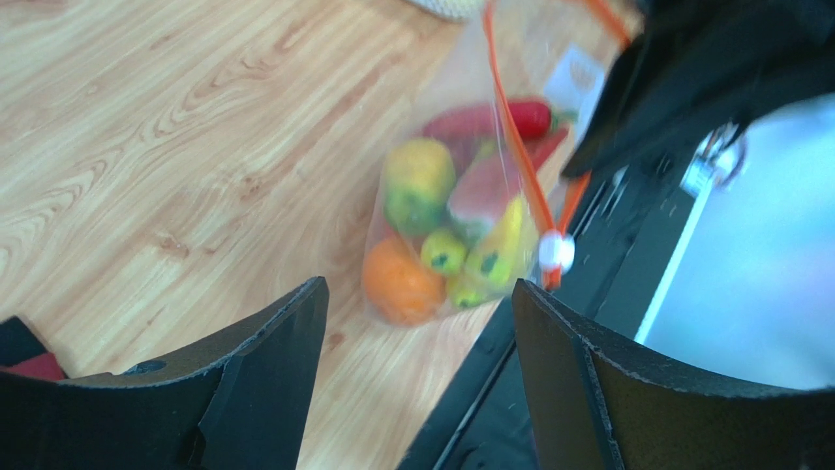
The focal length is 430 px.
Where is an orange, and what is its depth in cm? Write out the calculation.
Position in the image: (400, 286)
Edges: (366, 253), (432, 316)
Size in pixels = √((432 - 366)² + (316 - 253)²) = 91 px
Physical size ≈ 7.2 cm
Distance = focal length × physical size / size in pixels = 430 × 7.2 / 91 = 34.0 cm
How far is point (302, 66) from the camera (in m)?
0.47
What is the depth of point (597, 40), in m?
0.60
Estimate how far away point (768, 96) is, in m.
0.16
